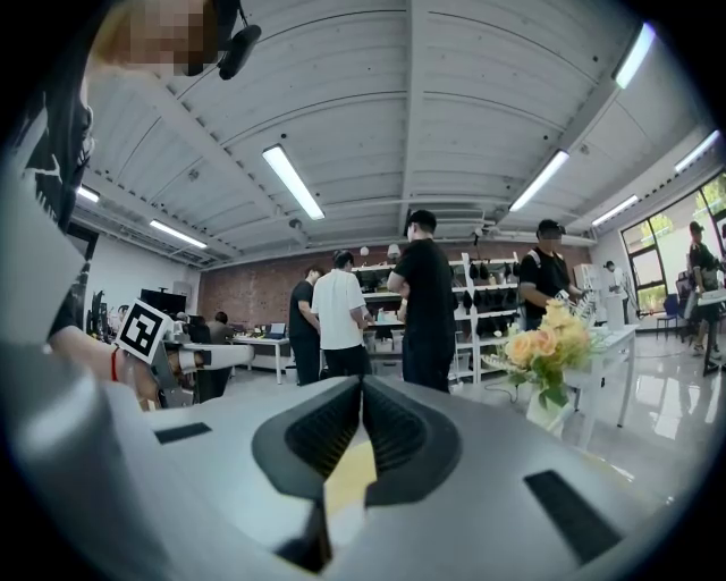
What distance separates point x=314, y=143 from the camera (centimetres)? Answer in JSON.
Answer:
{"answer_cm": 148.9}
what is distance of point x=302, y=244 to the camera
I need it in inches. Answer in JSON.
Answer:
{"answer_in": 132.7}
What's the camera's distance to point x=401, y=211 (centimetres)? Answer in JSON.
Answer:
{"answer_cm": 256.2}
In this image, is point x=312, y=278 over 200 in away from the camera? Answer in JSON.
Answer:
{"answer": false}
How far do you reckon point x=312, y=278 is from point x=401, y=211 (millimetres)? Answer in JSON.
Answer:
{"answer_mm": 1754}
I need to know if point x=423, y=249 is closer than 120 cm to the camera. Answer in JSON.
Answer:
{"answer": true}
